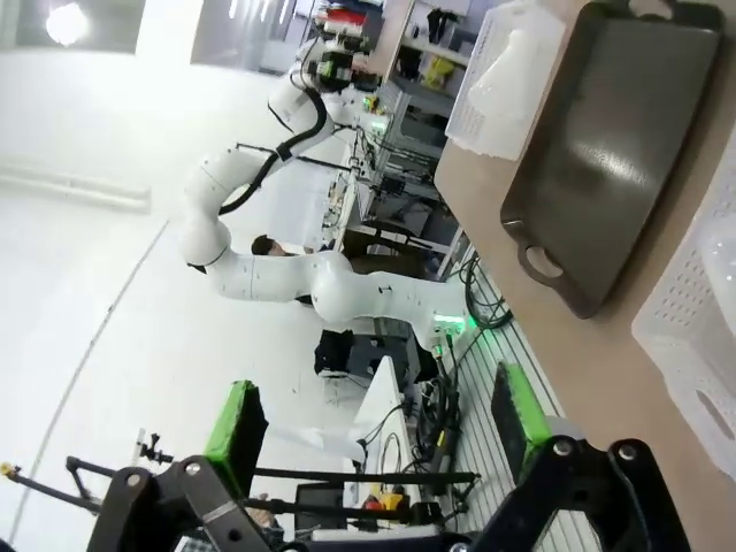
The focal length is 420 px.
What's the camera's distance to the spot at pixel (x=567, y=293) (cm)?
46.2 centimeters

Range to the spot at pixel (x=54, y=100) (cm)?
316.7 centimeters

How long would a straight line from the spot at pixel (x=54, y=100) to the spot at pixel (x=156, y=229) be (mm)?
1906 millimeters

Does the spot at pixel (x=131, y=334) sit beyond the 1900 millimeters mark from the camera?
Yes

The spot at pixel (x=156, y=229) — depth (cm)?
389.3 centimeters

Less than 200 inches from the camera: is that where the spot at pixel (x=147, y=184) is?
Yes

